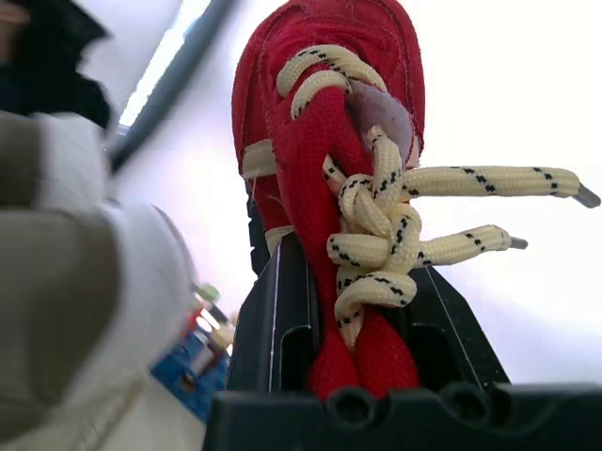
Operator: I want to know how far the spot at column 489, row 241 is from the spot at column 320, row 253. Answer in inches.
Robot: 1.3
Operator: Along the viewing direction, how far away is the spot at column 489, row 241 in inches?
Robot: 2.9
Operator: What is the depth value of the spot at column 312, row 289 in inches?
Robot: 2.6
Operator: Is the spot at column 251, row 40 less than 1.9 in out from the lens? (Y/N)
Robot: N.
